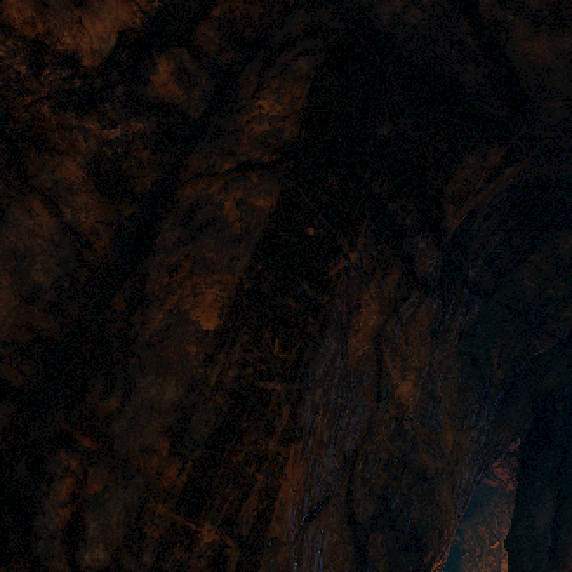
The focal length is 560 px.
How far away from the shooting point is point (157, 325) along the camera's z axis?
121 inches

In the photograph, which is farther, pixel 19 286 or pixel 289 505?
pixel 19 286

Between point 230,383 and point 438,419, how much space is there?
104 inches

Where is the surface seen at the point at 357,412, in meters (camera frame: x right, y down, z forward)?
(0.46, 0.85, 4.15)

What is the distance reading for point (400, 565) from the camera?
5.04m

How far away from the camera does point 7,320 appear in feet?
11.1

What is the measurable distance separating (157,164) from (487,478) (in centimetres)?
890

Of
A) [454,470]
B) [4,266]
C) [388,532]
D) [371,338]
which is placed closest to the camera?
[4,266]

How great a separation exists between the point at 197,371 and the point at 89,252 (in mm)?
1351

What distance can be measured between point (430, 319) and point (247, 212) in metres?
2.09

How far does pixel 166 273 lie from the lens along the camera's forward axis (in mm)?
3284

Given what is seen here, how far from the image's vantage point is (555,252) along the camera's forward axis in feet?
18.1

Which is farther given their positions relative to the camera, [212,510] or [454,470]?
[454,470]

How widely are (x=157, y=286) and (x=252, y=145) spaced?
3.82ft

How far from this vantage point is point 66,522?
266 cm

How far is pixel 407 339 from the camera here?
180 inches

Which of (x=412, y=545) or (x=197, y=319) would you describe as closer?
(x=197, y=319)

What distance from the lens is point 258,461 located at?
3081 millimetres

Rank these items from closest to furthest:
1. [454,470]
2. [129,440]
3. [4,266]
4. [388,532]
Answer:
[129,440], [4,266], [388,532], [454,470]

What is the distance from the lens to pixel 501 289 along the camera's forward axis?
5707 millimetres

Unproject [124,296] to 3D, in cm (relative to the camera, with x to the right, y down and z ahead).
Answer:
(-98, 5, 325)

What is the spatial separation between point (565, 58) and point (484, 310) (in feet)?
8.44

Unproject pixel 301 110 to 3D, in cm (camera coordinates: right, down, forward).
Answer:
(9, -120, 368)
